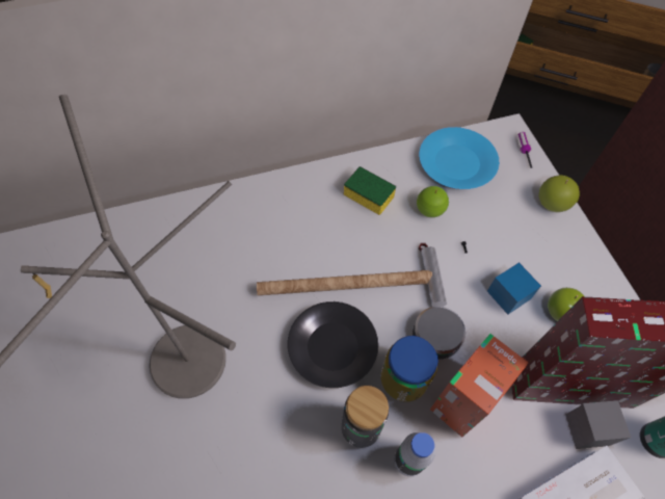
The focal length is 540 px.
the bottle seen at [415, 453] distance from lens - 71.5 cm
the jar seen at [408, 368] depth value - 79.1 cm
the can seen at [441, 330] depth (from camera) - 89.6 cm
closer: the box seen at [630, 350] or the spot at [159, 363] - The box seen at [630, 350]
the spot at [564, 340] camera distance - 69.4 cm
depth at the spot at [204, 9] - 87.3 cm
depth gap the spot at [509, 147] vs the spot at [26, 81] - 26.2 cm
